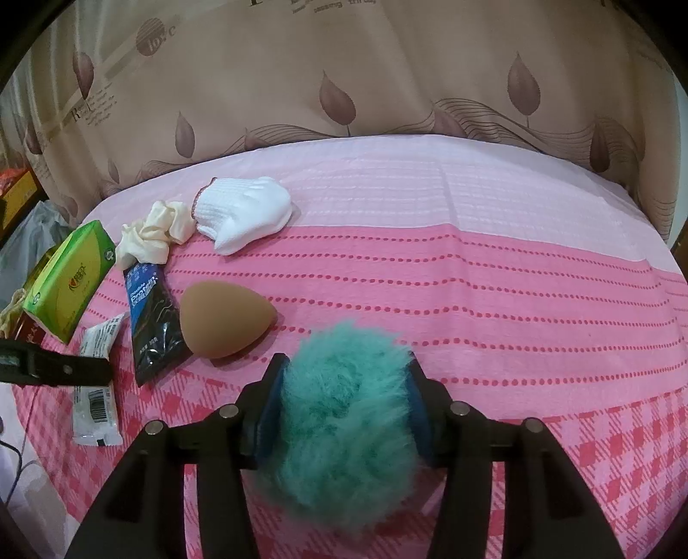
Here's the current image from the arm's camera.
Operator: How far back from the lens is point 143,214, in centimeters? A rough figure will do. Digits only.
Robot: 31
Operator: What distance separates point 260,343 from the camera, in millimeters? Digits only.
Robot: 143
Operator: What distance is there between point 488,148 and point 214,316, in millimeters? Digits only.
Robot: 355
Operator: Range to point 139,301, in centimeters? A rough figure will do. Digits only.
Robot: 16
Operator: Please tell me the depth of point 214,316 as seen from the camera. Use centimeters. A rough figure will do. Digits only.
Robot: 12
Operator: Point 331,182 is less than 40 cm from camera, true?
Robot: yep
